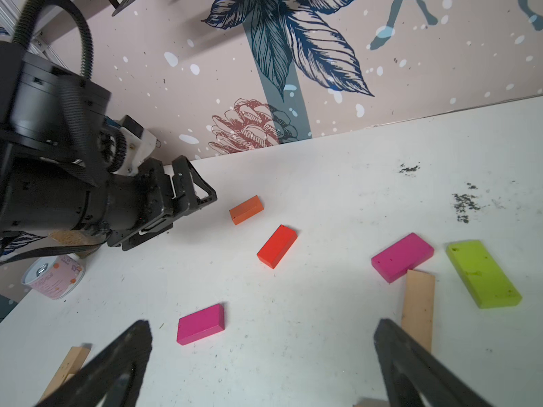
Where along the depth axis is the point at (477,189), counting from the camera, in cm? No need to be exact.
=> 31 cm
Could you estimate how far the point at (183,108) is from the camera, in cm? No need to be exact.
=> 62 cm
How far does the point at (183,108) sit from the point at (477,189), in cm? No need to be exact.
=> 64 cm
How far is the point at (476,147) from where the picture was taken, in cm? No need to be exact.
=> 36 cm
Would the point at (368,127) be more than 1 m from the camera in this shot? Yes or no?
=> No
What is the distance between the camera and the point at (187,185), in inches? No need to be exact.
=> 10 in
